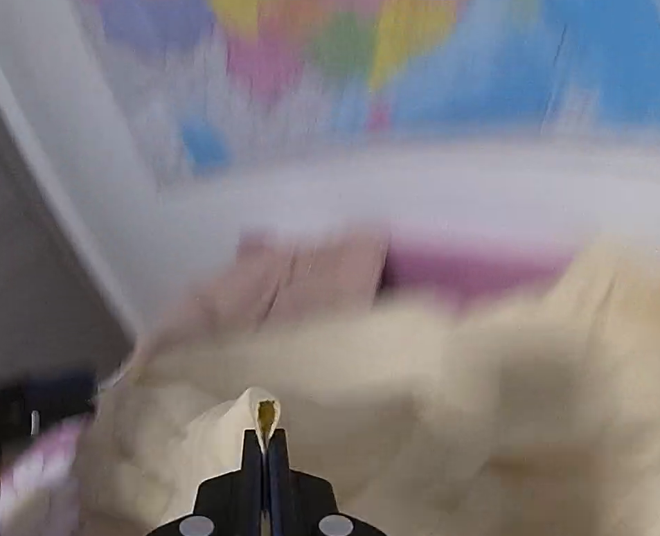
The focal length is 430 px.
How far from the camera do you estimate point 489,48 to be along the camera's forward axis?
300 mm

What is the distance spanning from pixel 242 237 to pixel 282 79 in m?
0.29

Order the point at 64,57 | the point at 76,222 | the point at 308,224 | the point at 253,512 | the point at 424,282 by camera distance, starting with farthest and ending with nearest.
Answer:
the point at 76,222 > the point at 64,57 > the point at 308,224 > the point at 424,282 > the point at 253,512

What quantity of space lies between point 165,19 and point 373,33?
34.1cm

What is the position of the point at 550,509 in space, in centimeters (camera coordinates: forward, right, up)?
(14.8, 10.2, -9.7)

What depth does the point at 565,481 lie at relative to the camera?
15.8 cm

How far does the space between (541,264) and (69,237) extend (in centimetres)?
140.0

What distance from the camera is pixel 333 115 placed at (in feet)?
1.47

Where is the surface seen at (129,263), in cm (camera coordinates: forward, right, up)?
(116.6, -58.1, 2.7)

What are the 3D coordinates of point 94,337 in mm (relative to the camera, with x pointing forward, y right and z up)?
(1359, -839, -231)

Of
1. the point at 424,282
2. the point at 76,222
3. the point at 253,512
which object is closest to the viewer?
the point at 253,512

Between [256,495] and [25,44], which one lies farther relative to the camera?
[25,44]

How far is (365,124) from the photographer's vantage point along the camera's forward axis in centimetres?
42.6

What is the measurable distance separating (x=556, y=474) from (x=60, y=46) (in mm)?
1015

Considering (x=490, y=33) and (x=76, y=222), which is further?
(x=76, y=222)

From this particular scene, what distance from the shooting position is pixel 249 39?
1.525ft

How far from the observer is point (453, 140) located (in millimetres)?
367

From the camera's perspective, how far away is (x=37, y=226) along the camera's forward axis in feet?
3.87

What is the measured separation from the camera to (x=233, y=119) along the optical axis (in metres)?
0.56

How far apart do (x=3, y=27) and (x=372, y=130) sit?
1.11 metres

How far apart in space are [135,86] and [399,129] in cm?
49.8

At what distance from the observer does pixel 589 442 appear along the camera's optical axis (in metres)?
0.17

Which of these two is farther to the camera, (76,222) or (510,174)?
(76,222)
